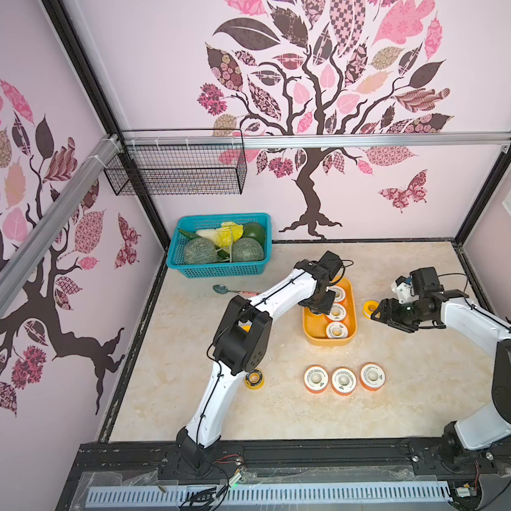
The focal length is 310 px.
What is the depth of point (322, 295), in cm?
83.2
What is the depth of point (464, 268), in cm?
117.0
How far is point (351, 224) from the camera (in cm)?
122.9
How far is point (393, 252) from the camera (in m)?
1.204
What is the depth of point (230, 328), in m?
0.593
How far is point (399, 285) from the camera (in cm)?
87.3
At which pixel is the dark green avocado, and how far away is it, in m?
(250, 229), 1.149 m
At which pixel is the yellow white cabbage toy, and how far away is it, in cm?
(224, 236), 112.8 cm
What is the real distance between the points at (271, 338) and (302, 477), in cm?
37.6
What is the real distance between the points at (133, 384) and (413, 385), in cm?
79.7
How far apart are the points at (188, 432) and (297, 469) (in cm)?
28.2
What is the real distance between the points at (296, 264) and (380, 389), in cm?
44.1
